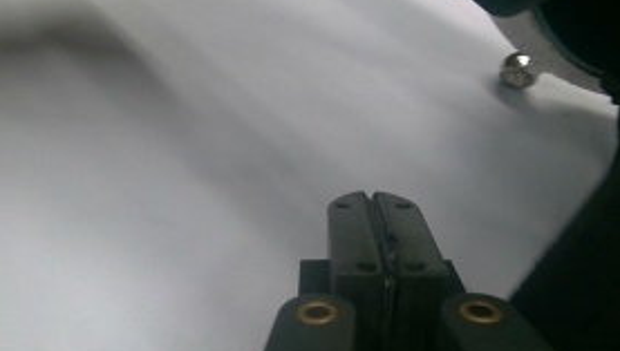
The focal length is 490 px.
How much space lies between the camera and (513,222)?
130mm

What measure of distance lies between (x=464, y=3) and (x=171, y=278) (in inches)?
5.75

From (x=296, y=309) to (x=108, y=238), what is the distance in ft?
0.247

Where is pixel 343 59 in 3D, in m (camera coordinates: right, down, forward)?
(0.011, -0.039, 0.166)

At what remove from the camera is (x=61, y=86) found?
15.6 centimetres

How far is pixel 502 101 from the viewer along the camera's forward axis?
156mm

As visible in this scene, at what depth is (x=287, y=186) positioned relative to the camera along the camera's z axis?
135 millimetres

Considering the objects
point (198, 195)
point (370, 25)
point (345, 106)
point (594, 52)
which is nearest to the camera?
point (594, 52)

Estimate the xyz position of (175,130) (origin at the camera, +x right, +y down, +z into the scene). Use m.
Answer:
(-0.039, -0.013, 0.146)

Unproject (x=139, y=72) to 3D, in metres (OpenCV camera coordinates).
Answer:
(-0.054, -0.033, 0.160)

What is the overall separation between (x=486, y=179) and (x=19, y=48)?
155 millimetres

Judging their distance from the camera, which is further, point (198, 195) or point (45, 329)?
point (198, 195)

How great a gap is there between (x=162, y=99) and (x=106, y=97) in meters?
0.017

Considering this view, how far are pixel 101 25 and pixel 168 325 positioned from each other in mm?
113

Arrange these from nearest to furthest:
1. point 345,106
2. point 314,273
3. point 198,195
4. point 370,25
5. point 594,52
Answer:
point 314,273 → point 594,52 → point 198,195 → point 345,106 → point 370,25

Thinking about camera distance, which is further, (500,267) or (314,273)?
(500,267)

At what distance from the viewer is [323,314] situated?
0.219 ft

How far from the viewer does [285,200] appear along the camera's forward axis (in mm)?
132

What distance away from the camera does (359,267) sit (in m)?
0.078

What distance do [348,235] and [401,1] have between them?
12.9 cm

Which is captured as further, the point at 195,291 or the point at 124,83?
the point at 124,83

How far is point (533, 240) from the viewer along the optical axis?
0.126m

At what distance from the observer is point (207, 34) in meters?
0.172
